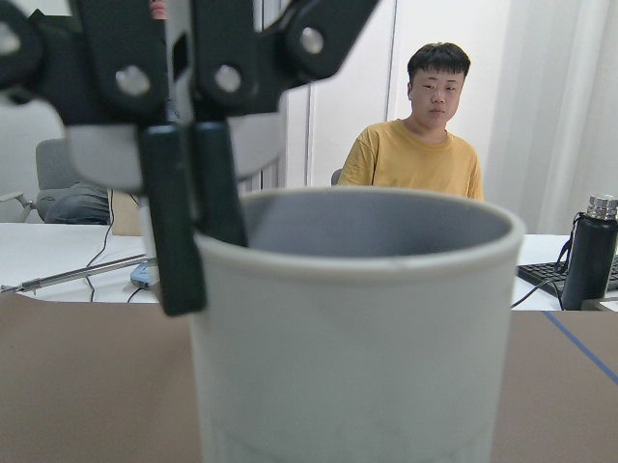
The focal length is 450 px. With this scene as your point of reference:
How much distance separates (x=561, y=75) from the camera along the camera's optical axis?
2.216 m

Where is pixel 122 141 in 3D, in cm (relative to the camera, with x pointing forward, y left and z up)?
(10.5, 4.4, 2.1)

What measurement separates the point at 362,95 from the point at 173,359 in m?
2.133

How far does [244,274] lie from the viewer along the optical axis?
0.093 m

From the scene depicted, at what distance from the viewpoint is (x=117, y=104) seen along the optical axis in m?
0.100

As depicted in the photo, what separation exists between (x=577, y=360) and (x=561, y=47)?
7.181ft

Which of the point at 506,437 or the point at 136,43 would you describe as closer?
the point at 136,43

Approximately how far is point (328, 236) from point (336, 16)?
0.075 meters

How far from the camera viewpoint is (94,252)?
1.076 m

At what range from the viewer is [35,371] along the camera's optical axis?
1.530ft

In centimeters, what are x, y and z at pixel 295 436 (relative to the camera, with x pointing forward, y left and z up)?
(9.7, 0.3, -4.5)

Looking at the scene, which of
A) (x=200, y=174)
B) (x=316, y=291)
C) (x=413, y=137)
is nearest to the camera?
(x=316, y=291)

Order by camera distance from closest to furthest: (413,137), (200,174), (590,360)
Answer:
(200,174), (590,360), (413,137)

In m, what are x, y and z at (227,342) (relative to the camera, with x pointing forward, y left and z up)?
(0.101, 0.019, -0.026)

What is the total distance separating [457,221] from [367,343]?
7.1 centimetres

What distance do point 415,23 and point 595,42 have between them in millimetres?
836

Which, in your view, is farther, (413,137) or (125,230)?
(413,137)

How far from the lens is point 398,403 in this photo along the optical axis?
0.307ft

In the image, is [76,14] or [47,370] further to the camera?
[47,370]

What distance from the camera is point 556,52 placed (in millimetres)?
2236

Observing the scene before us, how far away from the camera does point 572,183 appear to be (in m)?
2.265

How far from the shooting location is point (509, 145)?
2.507 metres
